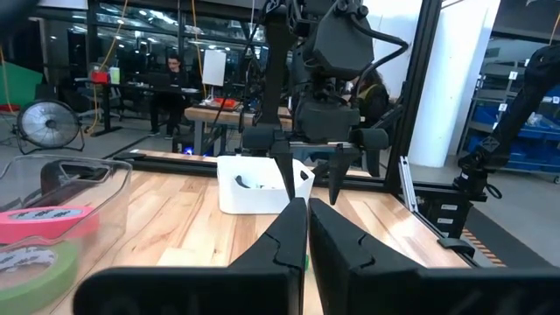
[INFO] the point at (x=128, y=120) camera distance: 4.159m
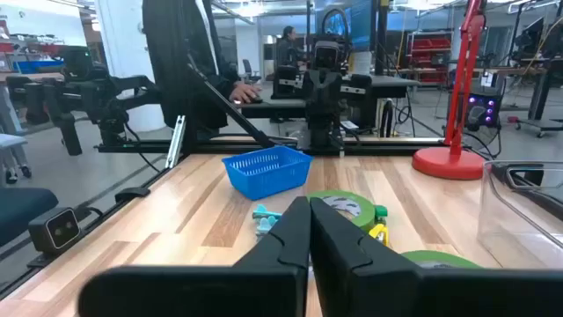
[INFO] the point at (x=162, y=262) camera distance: 0.368m
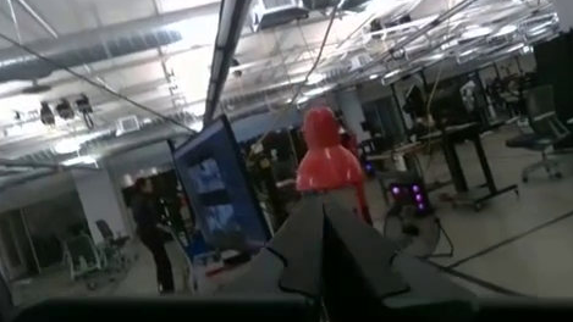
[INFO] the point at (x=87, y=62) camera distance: 3.372m
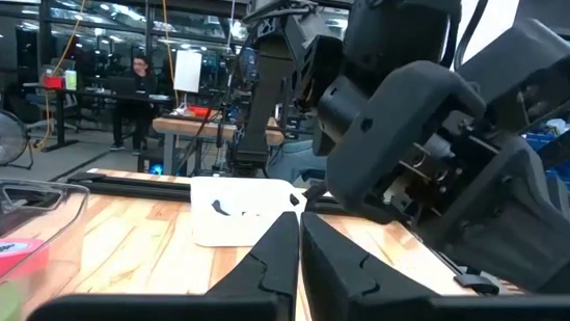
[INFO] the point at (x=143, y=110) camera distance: 3.611m
